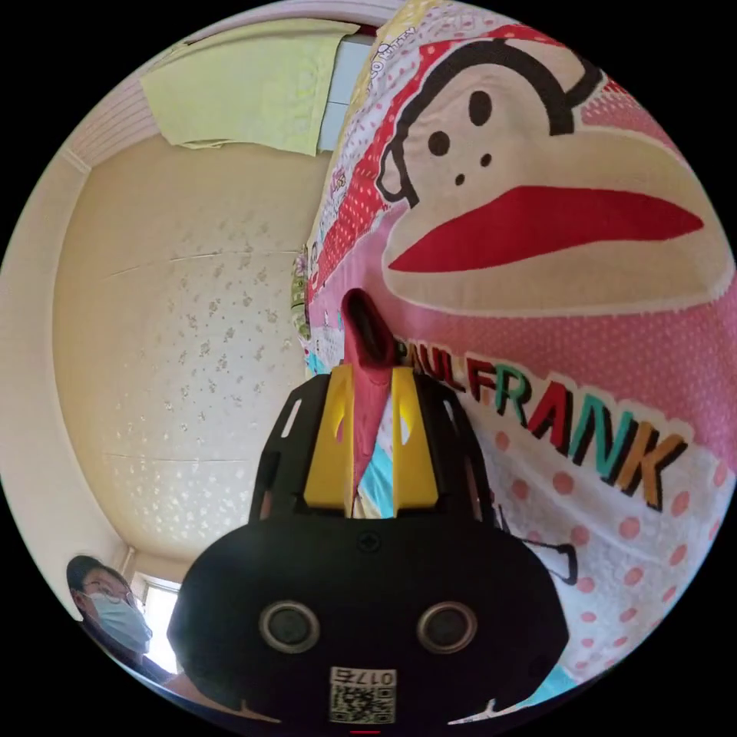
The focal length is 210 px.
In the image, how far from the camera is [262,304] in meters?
1.019

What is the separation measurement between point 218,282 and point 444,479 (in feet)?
4.250

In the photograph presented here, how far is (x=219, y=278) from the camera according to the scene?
2.977ft

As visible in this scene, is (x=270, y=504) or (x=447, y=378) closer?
(x=270, y=504)

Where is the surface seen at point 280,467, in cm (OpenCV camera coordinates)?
(-3.1, 3.2, 6.8)

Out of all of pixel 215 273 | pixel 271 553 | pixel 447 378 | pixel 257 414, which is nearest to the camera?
pixel 271 553

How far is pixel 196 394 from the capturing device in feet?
3.339

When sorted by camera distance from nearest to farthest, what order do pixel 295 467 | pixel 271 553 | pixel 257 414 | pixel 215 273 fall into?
pixel 271 553 < pixel 295 467 < pixel 215 273 < pixel 257 414

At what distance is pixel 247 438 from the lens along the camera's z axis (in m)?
1.185

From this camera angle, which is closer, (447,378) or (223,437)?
(447,378)

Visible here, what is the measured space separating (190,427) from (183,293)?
0.805 metres

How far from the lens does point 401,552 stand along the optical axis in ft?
0.136

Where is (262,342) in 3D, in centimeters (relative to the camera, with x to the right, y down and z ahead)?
(-58.1, -17.9, 107.2)

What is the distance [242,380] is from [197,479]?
0.873 metres

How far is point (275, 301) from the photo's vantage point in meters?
1.037

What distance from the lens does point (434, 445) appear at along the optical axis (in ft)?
0.246

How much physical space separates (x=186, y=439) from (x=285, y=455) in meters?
1.562

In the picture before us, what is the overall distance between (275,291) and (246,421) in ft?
2.531

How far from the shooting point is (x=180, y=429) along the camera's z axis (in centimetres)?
102.6

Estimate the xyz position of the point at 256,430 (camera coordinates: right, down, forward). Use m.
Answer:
(-0.691, 0.334, 1.190)

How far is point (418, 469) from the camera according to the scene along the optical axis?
69 mm

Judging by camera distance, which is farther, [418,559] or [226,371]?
[226,371]

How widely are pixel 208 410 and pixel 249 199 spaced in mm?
1233
